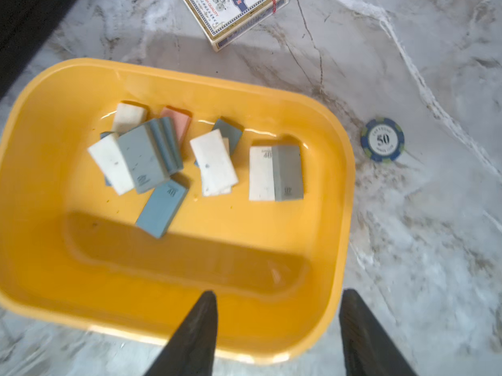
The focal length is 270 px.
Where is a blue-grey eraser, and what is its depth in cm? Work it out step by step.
Pixel: (166, 199)
Edge pixels: (148, 200), (174, 214)
Apparent size = √((174 − 148)² + (214 − 200)²) = 30 px
True size ≈ 2.5 cm
Depth = focal length × true size / apparent size = 270 × 2.5 / 30 = 22.5 cm
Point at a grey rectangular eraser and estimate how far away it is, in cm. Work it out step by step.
Pixel: (136, 143)
Edge pixels: (131, 129), (154, 187)
Apparent size = √((154 − 131)² + (187 − 129)²) = 62 px
True size ≈ 4.5 cm
Depth = focal length × true size / apparent size = 270 × 4.5 / 62 = 19.6 cm
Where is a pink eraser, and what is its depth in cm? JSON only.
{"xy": [182, 119], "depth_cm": 23.8}
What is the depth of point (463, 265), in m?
0.234
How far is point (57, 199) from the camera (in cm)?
23.0
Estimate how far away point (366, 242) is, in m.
0.236
